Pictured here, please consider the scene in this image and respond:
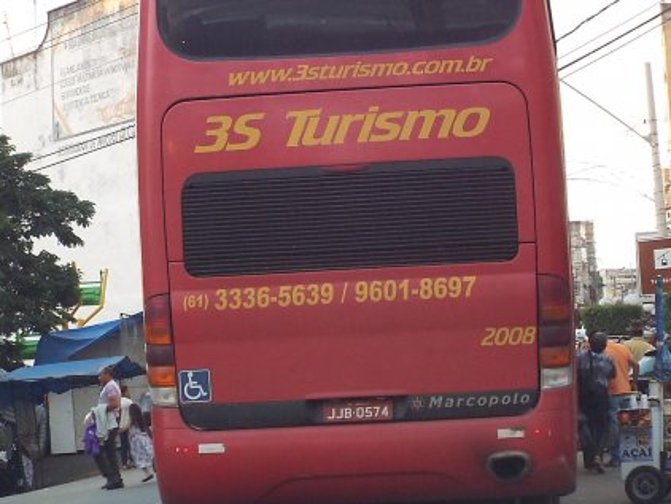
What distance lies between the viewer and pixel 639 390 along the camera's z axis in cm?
1781

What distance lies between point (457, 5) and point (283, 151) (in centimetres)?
146

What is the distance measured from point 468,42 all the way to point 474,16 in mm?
180

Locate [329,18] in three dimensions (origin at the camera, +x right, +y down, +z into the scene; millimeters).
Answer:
(-36, -1501, 9244)

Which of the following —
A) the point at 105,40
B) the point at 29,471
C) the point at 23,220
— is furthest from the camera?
the point at 105,40

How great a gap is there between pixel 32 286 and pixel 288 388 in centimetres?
2840

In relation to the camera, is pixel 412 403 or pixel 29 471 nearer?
pixel 412 403

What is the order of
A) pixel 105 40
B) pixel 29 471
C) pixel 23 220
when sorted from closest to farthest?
pixel 29 471, pixel 23 220, pixel 105 40

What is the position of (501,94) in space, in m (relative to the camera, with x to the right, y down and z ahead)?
(1.04, -0.99, 9.04)

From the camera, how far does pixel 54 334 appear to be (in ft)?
116

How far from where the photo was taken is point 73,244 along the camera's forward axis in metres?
38.2

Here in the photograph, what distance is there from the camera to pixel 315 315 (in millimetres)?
9035

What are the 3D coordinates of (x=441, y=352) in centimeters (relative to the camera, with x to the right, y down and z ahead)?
(66, 62, 901)

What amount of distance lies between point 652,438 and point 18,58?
5944 centimetres

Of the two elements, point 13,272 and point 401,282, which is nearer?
point 401,282

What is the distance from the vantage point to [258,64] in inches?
361

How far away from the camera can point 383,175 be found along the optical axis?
903 cm

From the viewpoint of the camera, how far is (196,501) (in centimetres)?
917

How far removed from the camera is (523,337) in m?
8.99

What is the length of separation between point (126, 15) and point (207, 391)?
5530cm

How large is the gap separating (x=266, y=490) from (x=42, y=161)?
62.0 m

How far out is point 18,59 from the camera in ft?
228

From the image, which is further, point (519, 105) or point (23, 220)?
point (23, 220)
